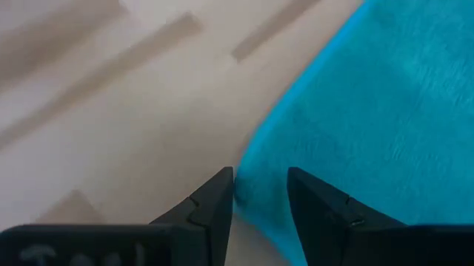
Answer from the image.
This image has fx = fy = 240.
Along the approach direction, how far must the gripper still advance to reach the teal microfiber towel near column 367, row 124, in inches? 1.2 inches.
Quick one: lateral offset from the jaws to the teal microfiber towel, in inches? Right by 2.4 inches.
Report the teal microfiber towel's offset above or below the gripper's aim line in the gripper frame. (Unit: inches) Up by 0.6 inches.
